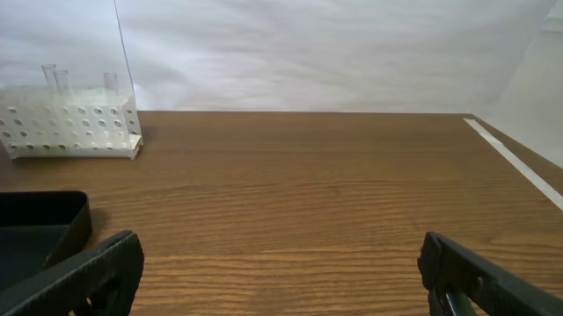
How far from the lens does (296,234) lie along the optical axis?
0.338 meters

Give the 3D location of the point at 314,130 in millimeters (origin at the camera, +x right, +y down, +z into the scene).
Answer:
(68, -60, 573)

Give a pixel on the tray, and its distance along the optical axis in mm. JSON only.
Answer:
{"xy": [40, 233], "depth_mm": 317}

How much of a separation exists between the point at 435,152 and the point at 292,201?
1.026 feet

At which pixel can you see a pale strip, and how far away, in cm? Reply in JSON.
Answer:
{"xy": [515, 162], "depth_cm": 51.2}

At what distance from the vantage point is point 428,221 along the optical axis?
1.212ft

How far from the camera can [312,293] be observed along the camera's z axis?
275 millimetres

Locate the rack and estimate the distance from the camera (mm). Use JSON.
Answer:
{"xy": [71, 130], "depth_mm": 422}

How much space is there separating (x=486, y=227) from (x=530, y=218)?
0.077m

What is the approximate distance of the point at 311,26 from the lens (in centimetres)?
55.4

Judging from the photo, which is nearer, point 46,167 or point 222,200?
point 222,200

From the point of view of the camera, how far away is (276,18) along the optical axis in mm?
540

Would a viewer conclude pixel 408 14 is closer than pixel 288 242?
No

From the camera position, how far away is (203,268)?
292mm

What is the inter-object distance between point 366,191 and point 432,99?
387mm

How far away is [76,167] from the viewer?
1.399 feet

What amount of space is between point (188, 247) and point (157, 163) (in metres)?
0.185

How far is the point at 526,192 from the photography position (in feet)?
1.436

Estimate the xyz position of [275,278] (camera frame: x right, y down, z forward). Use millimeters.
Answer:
(-4, 118, 287)

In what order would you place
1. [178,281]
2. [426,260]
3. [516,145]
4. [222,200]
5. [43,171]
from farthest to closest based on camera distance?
[516,145] > [43,171] > [222,200] > [178,281] > [426,260]
